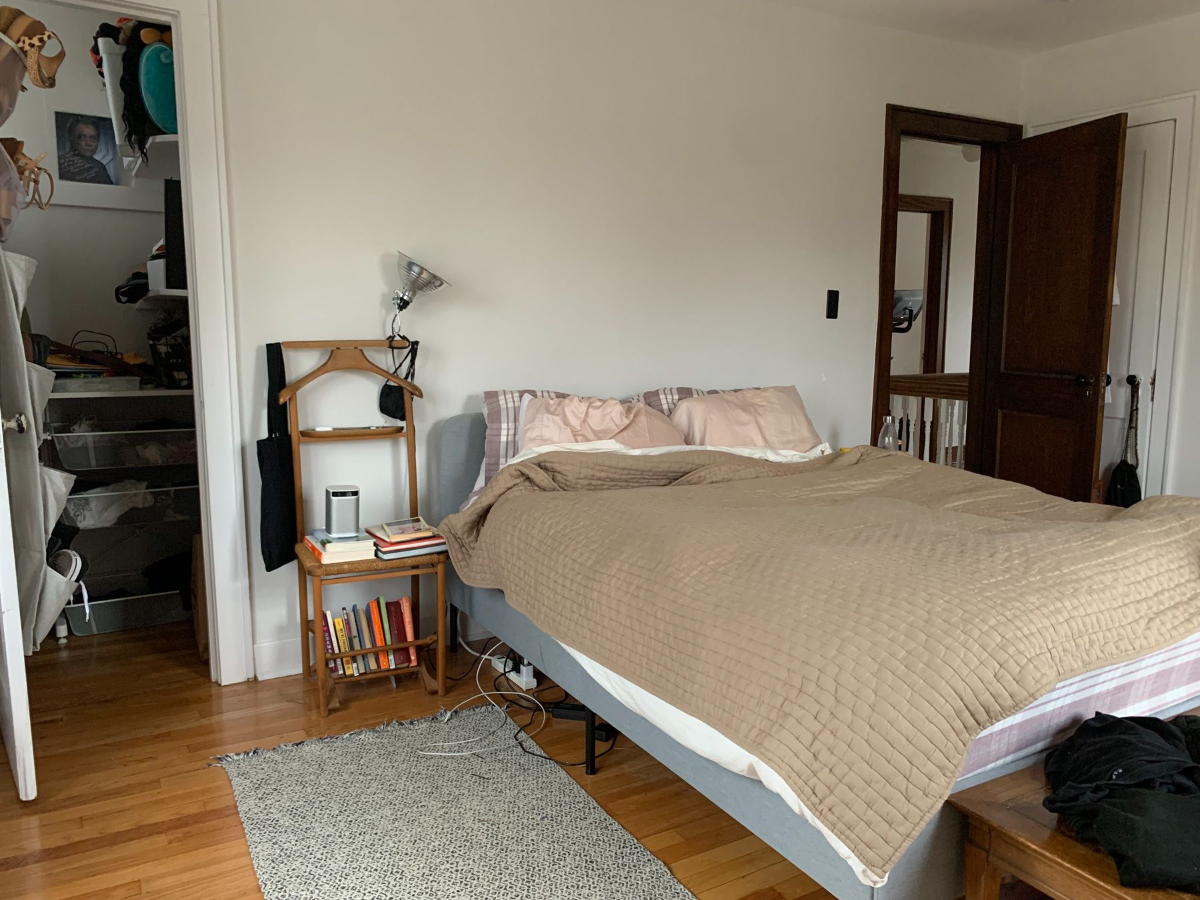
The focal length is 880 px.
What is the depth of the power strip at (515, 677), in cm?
287.6
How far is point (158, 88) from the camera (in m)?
2.928
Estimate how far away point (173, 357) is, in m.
3.590
